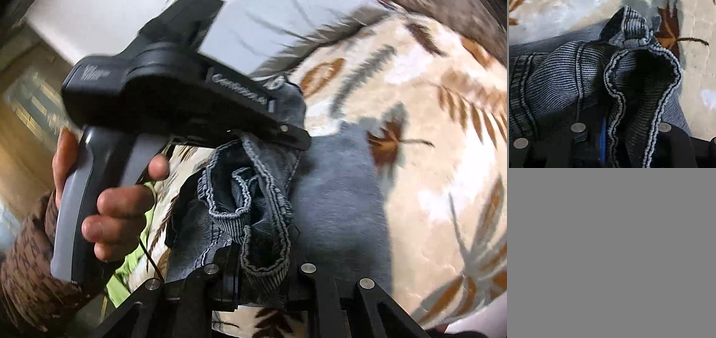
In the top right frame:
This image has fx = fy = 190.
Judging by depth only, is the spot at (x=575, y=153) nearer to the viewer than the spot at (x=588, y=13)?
Yes
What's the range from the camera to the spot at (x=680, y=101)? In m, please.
Approximately 0.198 metres
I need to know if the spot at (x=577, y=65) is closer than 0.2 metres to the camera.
Yes
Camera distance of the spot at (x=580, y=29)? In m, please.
Approximately 0.184 metres
